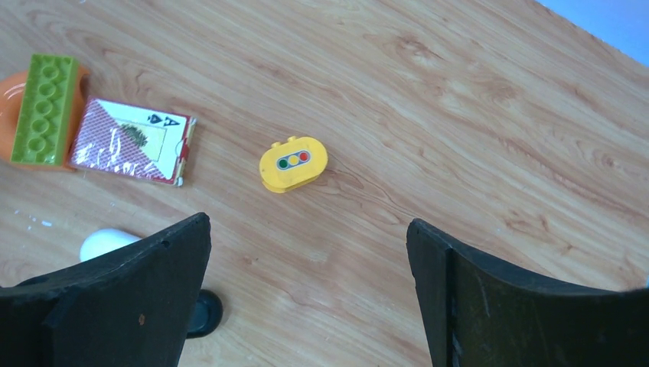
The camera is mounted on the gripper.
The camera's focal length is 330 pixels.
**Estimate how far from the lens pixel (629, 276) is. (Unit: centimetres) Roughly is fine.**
37 centimeters, roughly.

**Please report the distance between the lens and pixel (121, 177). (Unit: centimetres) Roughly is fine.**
About 30 centimeters.

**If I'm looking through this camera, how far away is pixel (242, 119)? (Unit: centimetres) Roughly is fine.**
Close to 33 centimeters.

